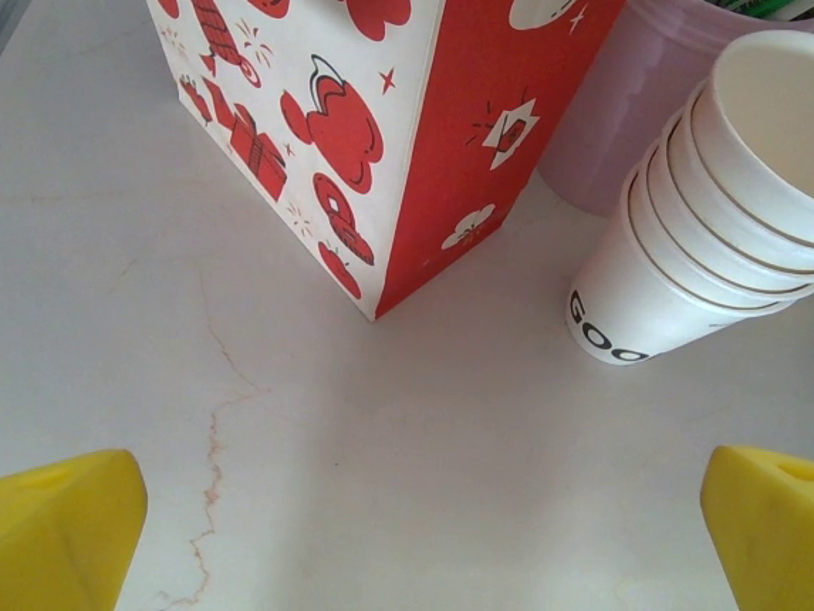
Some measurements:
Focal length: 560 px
Operator: If the cup were pushed to the right in the image, would it end up nearer the photo's centre?
Robot: No
Operator: Someone sees this photo directly on a screen. Which half, right or left, should they look at to find the part of the lilac container at (662,46)?
Robot: Right
Operator: On which side of the cup, left or right as the camera sees it, should a brace go so it doesn't tip when the gripper pulls it sideways?
Robot: Left
